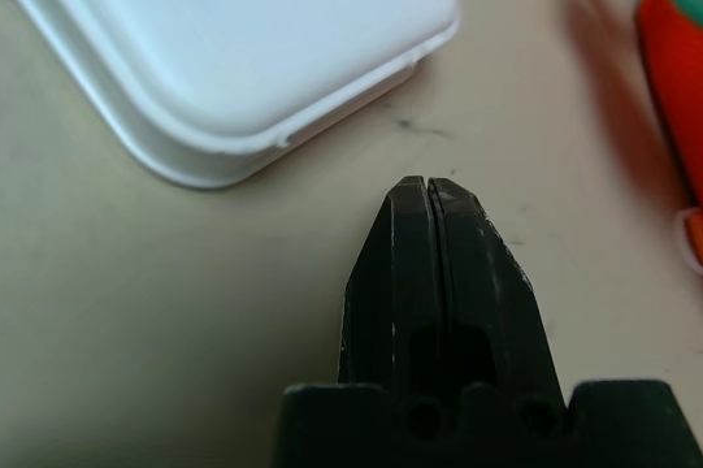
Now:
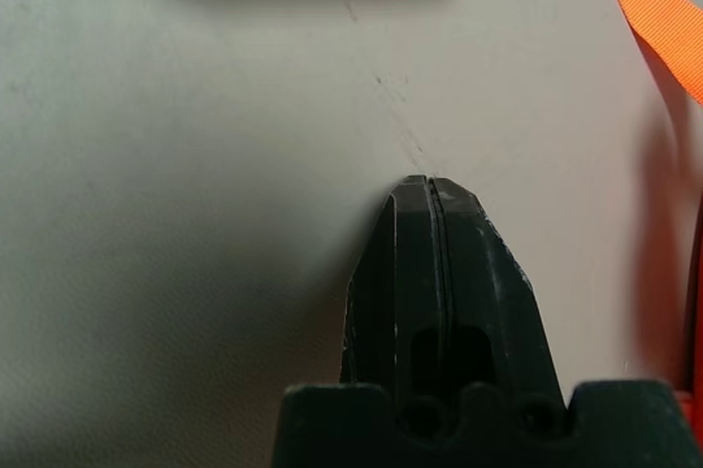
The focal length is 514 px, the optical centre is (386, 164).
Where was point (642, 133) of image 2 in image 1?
[558, 7]
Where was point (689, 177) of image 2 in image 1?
[616, 29]
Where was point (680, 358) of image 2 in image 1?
[675, 179]
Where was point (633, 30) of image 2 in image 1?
out of view
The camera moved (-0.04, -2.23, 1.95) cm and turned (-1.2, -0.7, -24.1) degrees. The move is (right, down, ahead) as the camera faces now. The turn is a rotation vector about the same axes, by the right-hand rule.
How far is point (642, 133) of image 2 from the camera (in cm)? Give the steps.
Match in image 1: (558, 7)
Lens distortion: small
With the camera's turn undone = (558, 7) rotated by (1.2, 0.7, 24.1) degrees = (618, 81)
Parallax in y = 81 - 133 = -52 px
Pixels from centre = 81 - 164 = -83 px
Depth = (focal length · move down - pixels from centre · move ahead) / parallax = (514 · (-2.23) - (-83) · 1.95) / (-52) = (-1146.22 - (-161.85)) / (-52) = -984.37 / (-52) = 18.9 cm
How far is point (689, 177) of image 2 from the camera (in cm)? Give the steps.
Match in image 1: (616, 29)
Lens distortion: small
With the camera's turn undone = (616, 29) rotated by (1.2, 0.7, 24.1) degrees = (662, 125)
Parallax in y = 125 - 177 = -52 px
Pixels from centre = 125 - 164 = -39 px
Depth = (focal length · move down - pixels from centre · move ahead) / parallax = (514 · (-2.23) - (-39) · 1.95) / (-52) = (-1146.22 - (-76.05)) / (-52) = -1070.17 / (-52) = 20.6 cm
